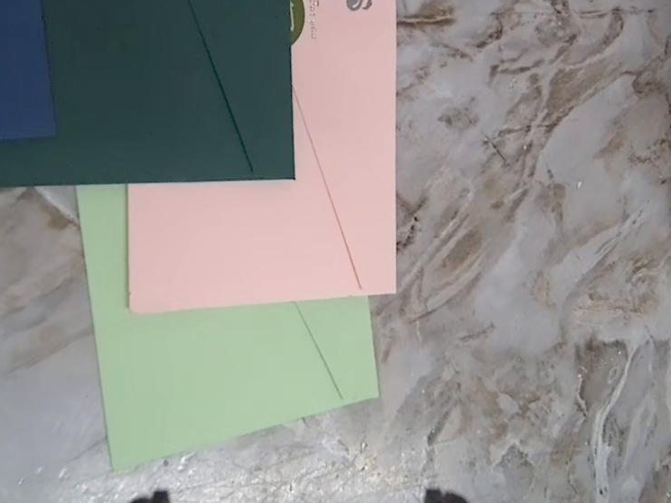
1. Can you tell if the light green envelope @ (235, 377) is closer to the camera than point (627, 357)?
Yes
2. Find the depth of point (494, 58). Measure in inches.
Approximately 10.8 in
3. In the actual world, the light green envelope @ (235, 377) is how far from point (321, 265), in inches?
Approximately 2.1 in
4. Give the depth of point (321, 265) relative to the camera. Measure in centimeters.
Approximately 25.0 cm
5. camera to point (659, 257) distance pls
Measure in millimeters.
Approximately 328 mm
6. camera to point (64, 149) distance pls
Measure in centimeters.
Approximately 20.6 cm
